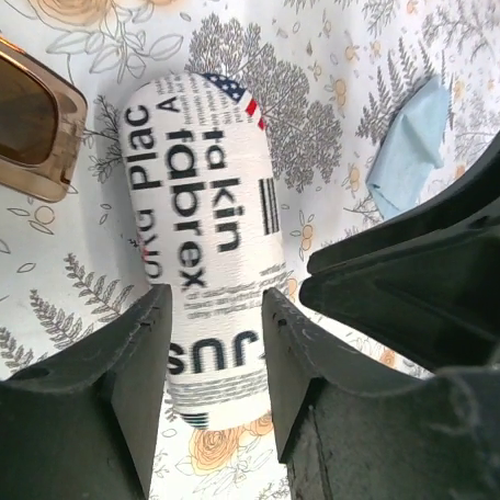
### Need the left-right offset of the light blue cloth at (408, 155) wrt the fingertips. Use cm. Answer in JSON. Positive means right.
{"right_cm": 15.0}

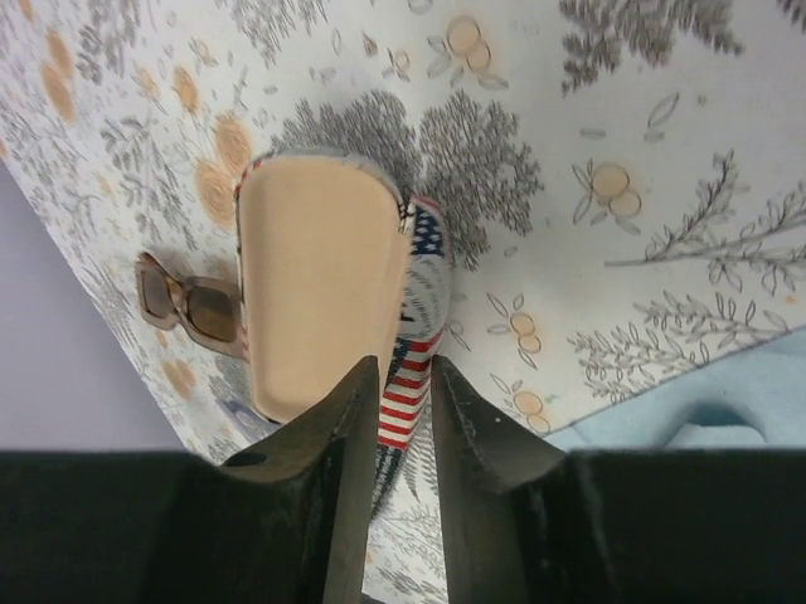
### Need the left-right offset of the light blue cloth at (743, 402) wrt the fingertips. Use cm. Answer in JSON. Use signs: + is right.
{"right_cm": 9.9}

